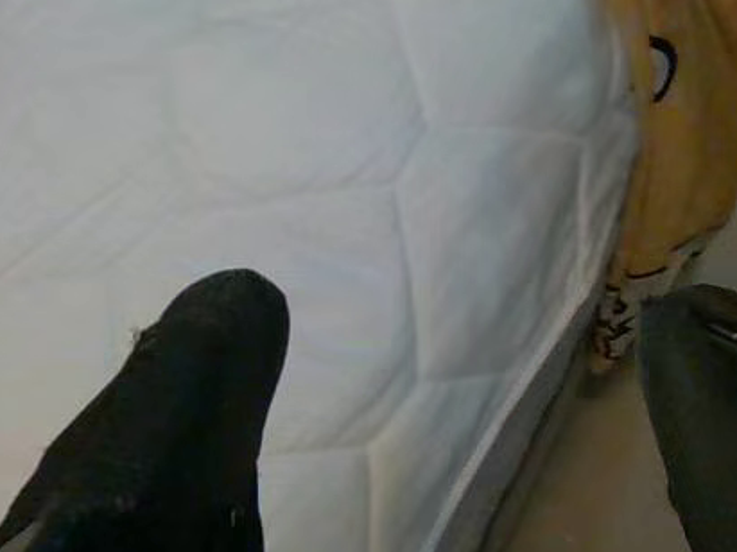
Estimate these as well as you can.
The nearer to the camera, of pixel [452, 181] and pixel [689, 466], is pixel [689, 466].
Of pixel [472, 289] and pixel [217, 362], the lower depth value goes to pixel [217, 362].
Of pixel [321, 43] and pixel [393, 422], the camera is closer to pixel [393, 422].
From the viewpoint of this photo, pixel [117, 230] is 32 centimeters away.
